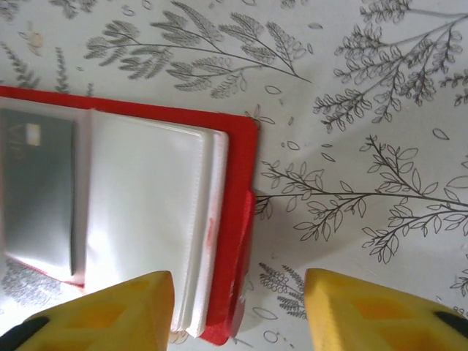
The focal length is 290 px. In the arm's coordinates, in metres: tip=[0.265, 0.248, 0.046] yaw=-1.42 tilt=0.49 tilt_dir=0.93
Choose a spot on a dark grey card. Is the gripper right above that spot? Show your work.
Dark grey card: at (38, 160)
Spot straight below the gripper: (265, 250)
Error right in the image ≈ -0.118 m
Error up in the image ≈ 0.040 m
Image right, in the arm's axes = (cos(yaw), sin(yaw)) = (cos(-1.42), sin(-1.42)) = (0.150, -0.989)
Image up, in the arm's axes = (-sin(yaw), cos(yaw)) = (0.989, 0.150)
Move = error right × image right + error up × image up = -0.118 × (0.150, -0.989) + 0.040 × (0.989, 0.150) = (0.022, 0.123) m
New position = tip + move = (0.265, 0.248) + (0.022, 0.123) = (0.287, 0.371) m
Distance to move = √(0.022² + 0.123²) = 0.125 m
Lined up (within 0.02 m)? 0.125 ≥ 0.02, so no
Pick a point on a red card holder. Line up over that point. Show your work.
Red card holder: at (224, 314)
Spot straight below the gripper: (265, 250)
Error right in the image ≈ -0.018 m
Error up in the image ≈ -0.032 m
Image right, in the arm's axes = (cos(yaw), sin(yaw)) = (cos(-1.42), sin(-1.42)) = (0.150, -0.989)
Image up, in the arm's axes = (-sin(yaw), cos(yaw)) = (0.989, 0.150)
Move = error right × image right + error up × image up = -0.018 × (0.150, -0.989) + (-0.032) × (0.989, 0.150) = (-0.034, 0.013) m
New position = tip + move = (0.265, 0.248) + (-0.034, 0.013) = (0.231, 0.261) m
Distance to move = √((-0.034)² + 0.013²) = 0.036 m
Lined up before the move (within 0.02 m)? 0.036 ≥ 0.02, so no
